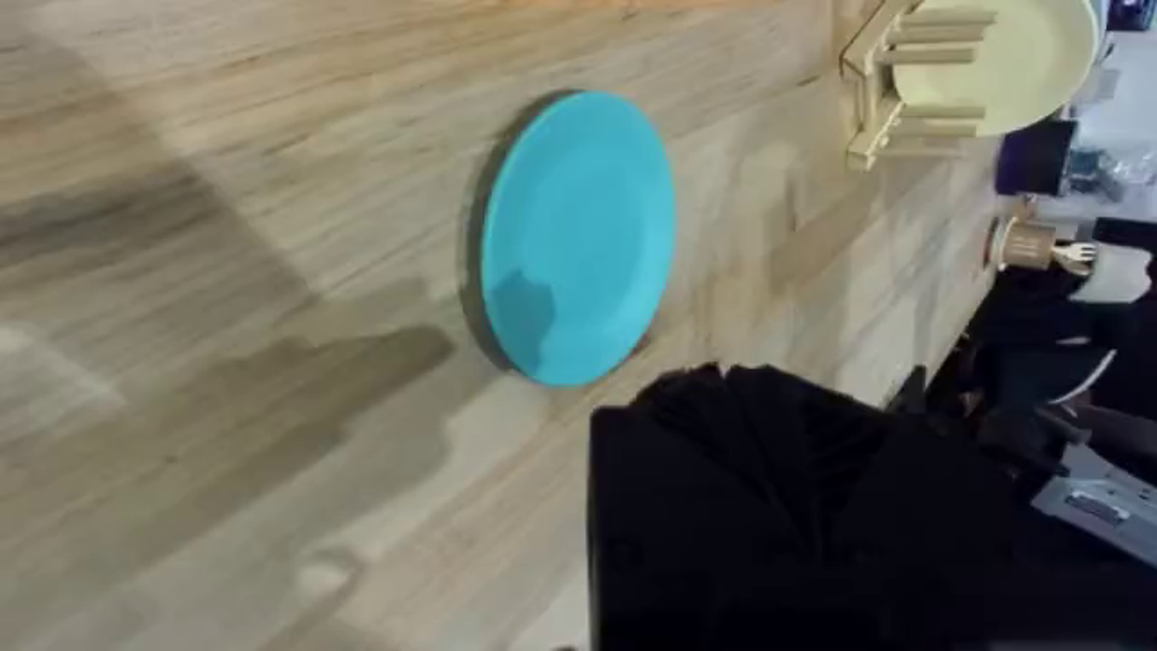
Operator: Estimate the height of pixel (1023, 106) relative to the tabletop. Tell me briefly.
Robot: Measured up from the tabletop, pixel (1023, 106) is at 89 millimetres.
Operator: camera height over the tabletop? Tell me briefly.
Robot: The camera is 174 millimetres above the tabletop.
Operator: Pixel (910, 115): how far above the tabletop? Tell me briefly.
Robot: Measured up from the tabletop, pixel (910, 115) is at 22 millimetres.
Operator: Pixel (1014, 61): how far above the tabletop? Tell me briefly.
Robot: Measured up from the tabletop, pixel (1014, 61) is at 81 millimetres.
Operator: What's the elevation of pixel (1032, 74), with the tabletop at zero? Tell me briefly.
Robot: Pixel (1032, 74) is 92 millimetres above the tabletop.
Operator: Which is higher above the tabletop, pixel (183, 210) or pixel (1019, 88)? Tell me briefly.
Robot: Of pixel (183, 210) and pixel (1019, 88), pixel (1019, 88) is higher.
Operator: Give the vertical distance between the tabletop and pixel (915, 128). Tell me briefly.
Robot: Pixel (915, 128) is 29 millimetres above the tabletop.
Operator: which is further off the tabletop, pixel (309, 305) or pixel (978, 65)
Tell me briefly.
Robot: The one that's higher is pixel (978, 65).
